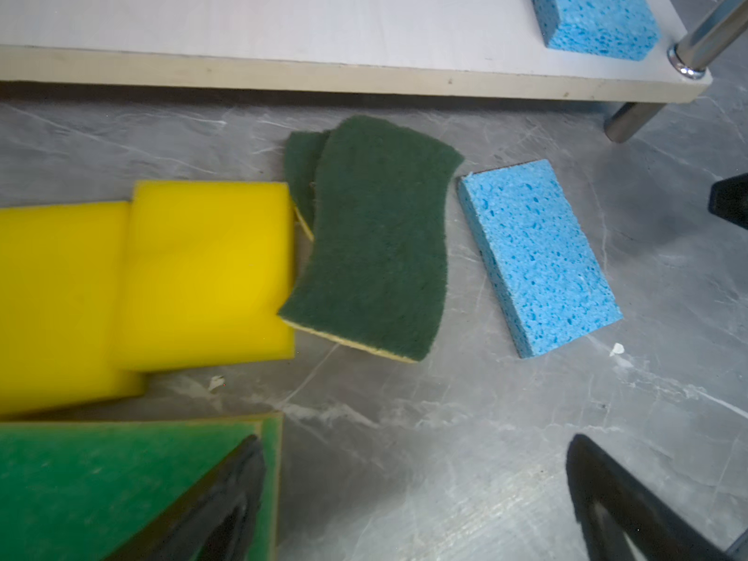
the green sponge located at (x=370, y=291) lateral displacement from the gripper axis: 20 millimetres to the left.
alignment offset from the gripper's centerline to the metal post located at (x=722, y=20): 197 millimetres to the right, 133 millimetres up.
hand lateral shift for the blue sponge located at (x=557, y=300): 93 millimetres to the right.
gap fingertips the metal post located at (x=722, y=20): 299 millimetres.
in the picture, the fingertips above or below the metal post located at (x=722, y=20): Below.
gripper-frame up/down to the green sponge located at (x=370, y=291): 18 millimetres up.
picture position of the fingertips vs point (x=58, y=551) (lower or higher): Higher.
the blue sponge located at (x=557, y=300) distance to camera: 204 millimetres.
